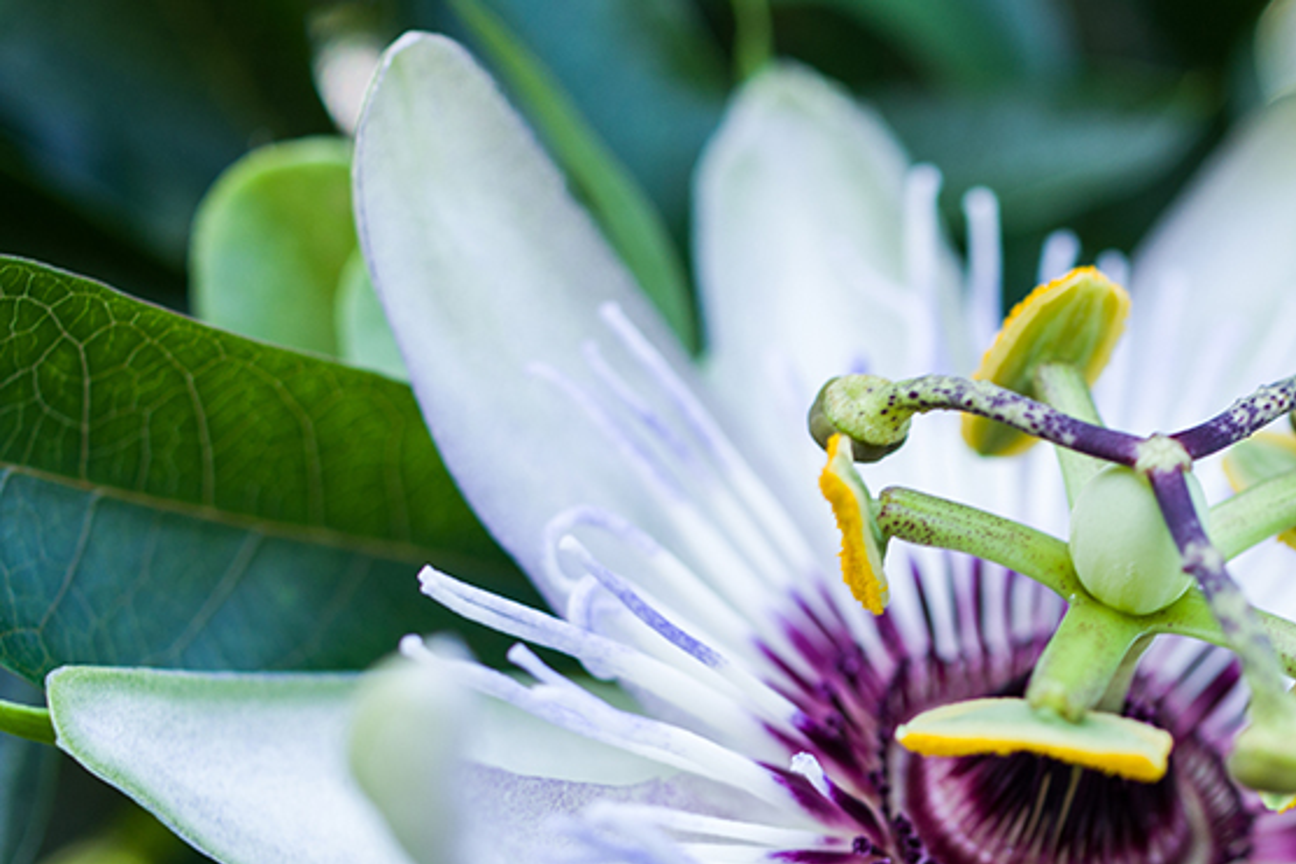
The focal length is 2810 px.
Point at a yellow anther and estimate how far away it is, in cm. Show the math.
Position in the image: (1040, 737)
Opposite edges: (896, 730), (1171, 751)
Span in the image = sqrt((1171 - 896)^2 + (751 - 730)^2) = 276 px
Real span ≈ 1.1 cm
Distance = focal length * real span / span in the image = 2810 * 1.1 / 276 = 11.2 cm
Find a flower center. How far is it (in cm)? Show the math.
Position in the image: (1057, 823)
Opposite edges: (879, 781), (1234, 860)
Span in the image = sqrt((1234 - 879)^2 + (860 - 781)^2) = 364 px
Real span ≈ 1.6 cm
Distance = focal length * real span / span in the image = 2810 * 1.6 / 364 = 12.4 cm
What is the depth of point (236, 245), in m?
0.12
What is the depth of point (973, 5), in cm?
15.3
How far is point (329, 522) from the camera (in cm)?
11.5
